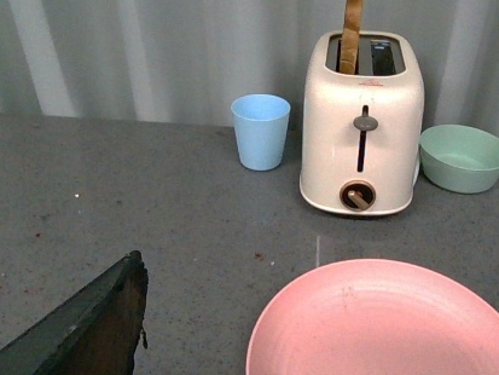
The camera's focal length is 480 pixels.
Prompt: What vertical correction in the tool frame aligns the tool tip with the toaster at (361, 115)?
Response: Move 130 mm down.

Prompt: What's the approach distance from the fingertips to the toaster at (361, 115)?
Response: Around 374 mm forward.

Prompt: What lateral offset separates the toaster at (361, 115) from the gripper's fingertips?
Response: 54 mm right.

